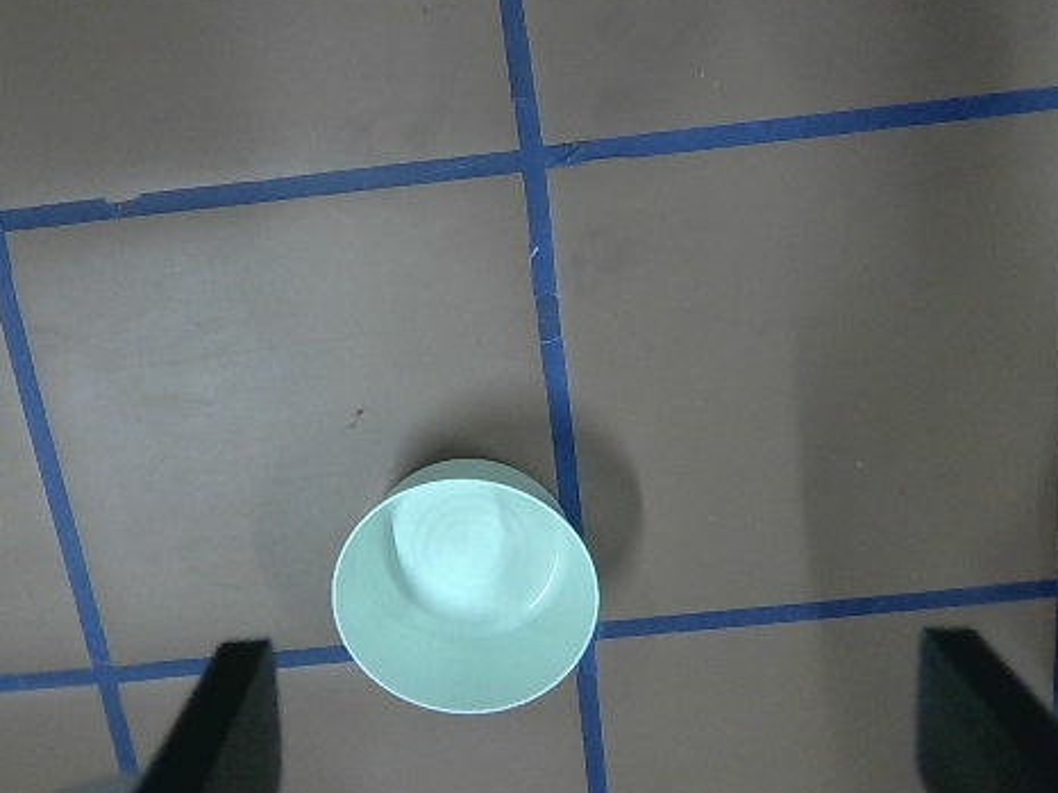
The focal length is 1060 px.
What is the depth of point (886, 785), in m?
0.544
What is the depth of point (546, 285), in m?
0.471
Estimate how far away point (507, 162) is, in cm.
45.6
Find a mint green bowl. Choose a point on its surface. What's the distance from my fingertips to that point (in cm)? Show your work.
Where the fingertips would meet: at (590, 657), depth ≈ 16.0 cm
Mint green bowl: at (466, 585), depth ≈ 51.4 cm
Forward = object depth − fingertip depth = 51.4 − 16.0 = 35.4 cm
Right of the fingertips ≈ -3.5 cm
Down from the fingertips ≈ 9.2 cm
Distance = √(forward² + right² + down²) = √(35.4² + (-3.5)² + 9.2²) = 36.7 cm
